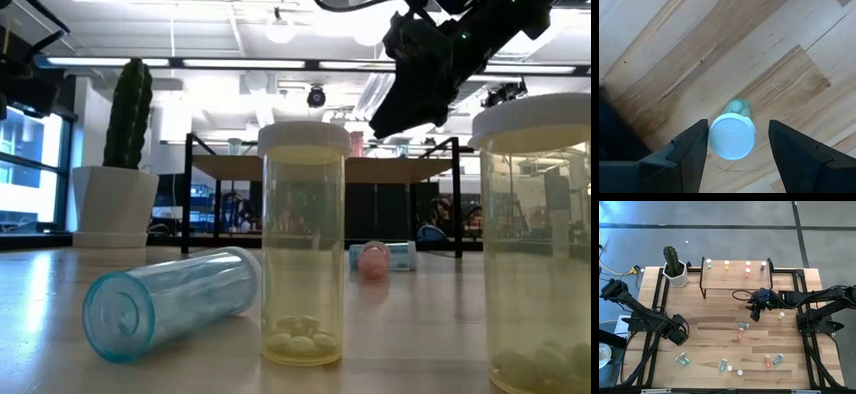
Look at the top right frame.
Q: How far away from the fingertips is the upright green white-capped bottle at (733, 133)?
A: About 1.4 cm
